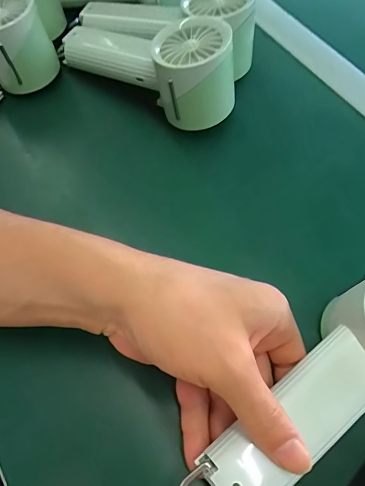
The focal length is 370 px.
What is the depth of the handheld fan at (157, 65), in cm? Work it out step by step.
Edge pixels: (64, 62), (233, 62)
Actual size ≈ 15.1 cm
Apparent size = 233 - 64 = 169 px
Distance = focal length · actual size / apparent size = 370 · 15.1 / 169 = 33.1 cm
